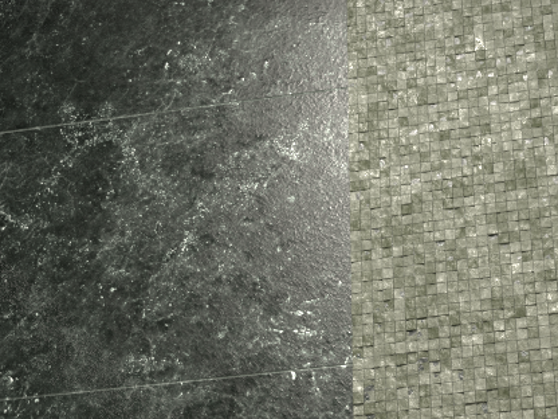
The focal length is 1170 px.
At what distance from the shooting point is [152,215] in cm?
245

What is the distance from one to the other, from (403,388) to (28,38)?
3.85 ft

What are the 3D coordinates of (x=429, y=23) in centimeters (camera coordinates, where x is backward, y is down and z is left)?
(-238, -38, -30)

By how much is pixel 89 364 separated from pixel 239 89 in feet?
2.00

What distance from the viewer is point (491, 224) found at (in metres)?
2.19

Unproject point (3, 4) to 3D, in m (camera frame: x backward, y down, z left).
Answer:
(-2.76, -0.46, 0.60)

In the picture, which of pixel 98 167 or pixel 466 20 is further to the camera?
pixel 98 167

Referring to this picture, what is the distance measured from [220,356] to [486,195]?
579 millimetres

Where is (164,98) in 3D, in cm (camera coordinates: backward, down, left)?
(-253, -23, 23)

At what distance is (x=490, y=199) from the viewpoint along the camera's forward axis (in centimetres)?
220

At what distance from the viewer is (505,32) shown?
2310mm

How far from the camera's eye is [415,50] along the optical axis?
2367mm

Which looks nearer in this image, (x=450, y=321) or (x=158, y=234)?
(x=450, y=321)

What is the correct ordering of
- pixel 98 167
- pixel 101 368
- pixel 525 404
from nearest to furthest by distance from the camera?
pixel 525 404 → pixel 101 368 → pixel 98 167

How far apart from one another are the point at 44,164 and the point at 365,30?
719 mm

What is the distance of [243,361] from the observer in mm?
2277

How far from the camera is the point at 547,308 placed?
2.10 metres

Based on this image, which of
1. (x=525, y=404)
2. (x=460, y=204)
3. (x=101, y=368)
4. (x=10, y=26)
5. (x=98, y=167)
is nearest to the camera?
(x=525, y=404)

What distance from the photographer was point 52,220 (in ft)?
8.28

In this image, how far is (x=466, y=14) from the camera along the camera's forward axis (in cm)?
235

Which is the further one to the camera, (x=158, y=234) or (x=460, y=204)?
(x=158, y=234)

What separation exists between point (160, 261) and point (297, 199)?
11.5 inches

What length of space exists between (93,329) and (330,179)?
534 mm
